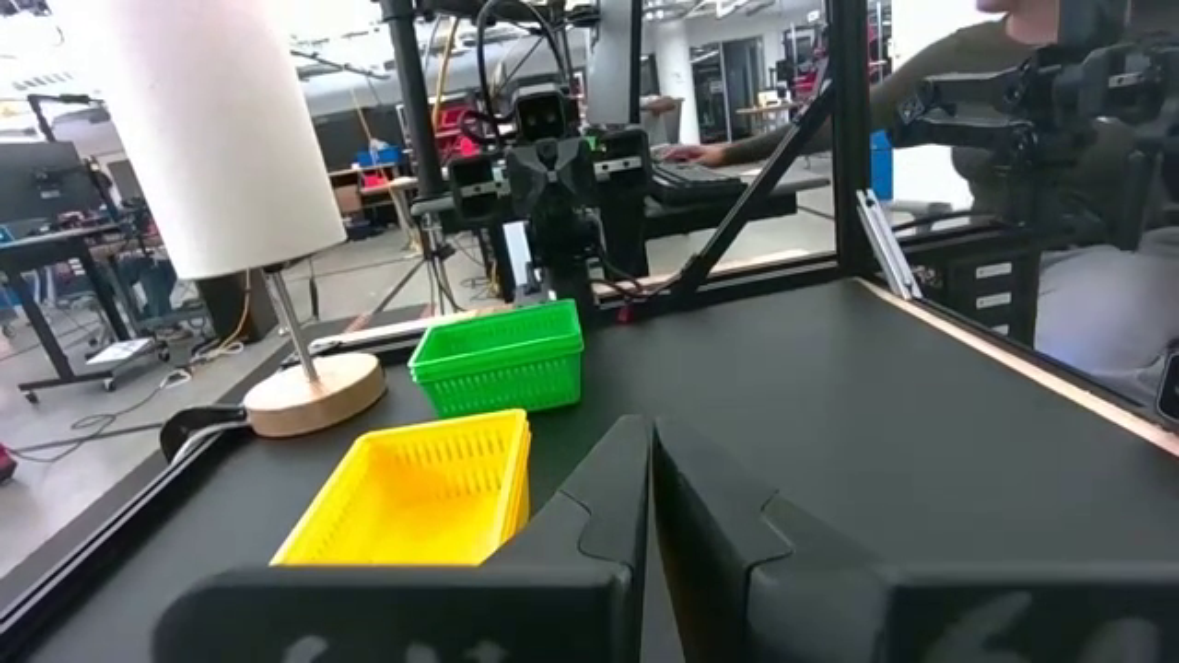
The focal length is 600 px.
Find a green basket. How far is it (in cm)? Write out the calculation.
Pixel: (498, 361)
Endpoints: (416, 382), (582, 349)
Size in the image = sqrt((582 - 416)**2 + (382 - 349)**2) = 169 px
Real size ~ 14.7 cm
Depth = focal length * real size / size in the image = 600 * 14.7 / 169 = 52.2 cm
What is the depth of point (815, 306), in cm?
61.9
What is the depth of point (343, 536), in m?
0.345
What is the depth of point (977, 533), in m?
0.303
